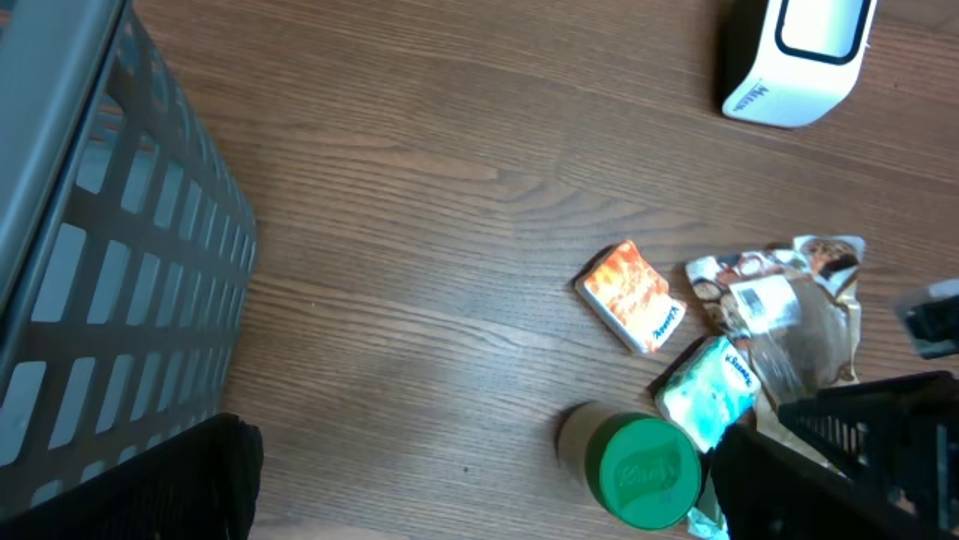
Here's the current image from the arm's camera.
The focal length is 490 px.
range to the packet at <624, 290> (millimetres) = 365
grip width for the packet at <624, 290> (millimetres) = 76
the grey basket observed depth (millimetres) = 155
